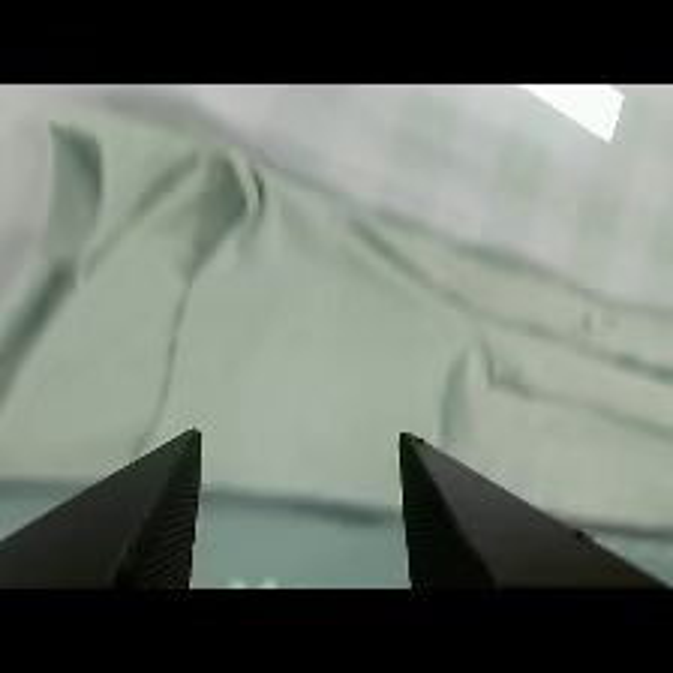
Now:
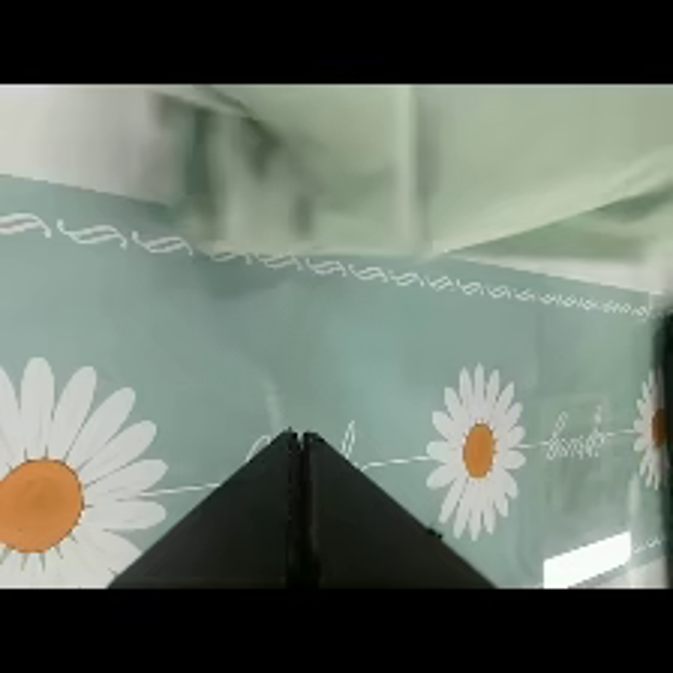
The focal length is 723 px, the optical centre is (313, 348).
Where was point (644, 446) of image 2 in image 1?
out of view
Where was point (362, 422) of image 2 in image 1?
out of view
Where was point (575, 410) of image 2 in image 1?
out of view
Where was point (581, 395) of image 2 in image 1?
out of view
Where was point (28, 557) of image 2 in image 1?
out of view
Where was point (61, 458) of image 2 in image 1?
out of view
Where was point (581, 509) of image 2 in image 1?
out of view
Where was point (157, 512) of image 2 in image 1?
out of view
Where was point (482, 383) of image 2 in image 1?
out of view
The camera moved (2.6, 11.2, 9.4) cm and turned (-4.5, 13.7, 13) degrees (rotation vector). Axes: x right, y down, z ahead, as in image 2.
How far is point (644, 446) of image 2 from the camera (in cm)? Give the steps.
Match in image 1: out of view, so can't triangulate
Estimated depth ≈ 68.5 cm
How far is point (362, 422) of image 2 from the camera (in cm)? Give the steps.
Match in image 1: out of view, so can't triangulate
Estimated depth ≈ 41.9 cm
